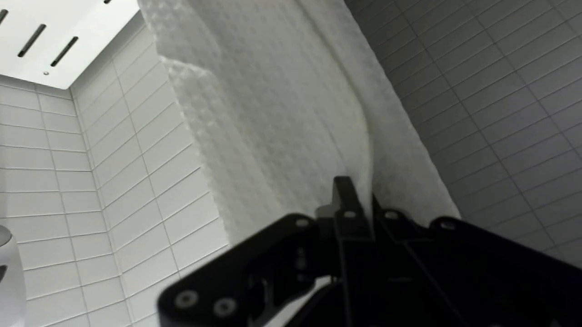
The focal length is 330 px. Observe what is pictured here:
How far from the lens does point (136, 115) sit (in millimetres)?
1069

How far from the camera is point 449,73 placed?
4.965 ft

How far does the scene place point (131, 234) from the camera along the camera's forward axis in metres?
1.073

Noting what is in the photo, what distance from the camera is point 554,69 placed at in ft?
4.366

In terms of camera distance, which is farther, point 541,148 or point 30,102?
point 541,148

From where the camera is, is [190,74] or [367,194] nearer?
[367,194]

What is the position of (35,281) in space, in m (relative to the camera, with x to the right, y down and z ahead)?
(-0.720, 0.332, 0.939)

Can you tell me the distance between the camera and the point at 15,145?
1058mm

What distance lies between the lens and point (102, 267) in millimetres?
1084

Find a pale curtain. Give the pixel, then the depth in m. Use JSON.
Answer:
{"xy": [272, 113], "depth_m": 0.210}

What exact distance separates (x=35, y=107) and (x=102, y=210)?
415 mm

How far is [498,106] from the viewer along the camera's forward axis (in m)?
1.406

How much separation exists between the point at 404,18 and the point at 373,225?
176.5 centimetres

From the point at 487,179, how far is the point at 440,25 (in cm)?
74.2

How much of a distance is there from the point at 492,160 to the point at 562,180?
0.242 m

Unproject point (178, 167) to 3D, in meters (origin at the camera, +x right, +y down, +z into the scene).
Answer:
(-0.330, 0.011, 0.971)

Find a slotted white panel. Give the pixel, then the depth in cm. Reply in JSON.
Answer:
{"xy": [84, 22], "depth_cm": 93.0}

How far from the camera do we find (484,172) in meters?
1.405
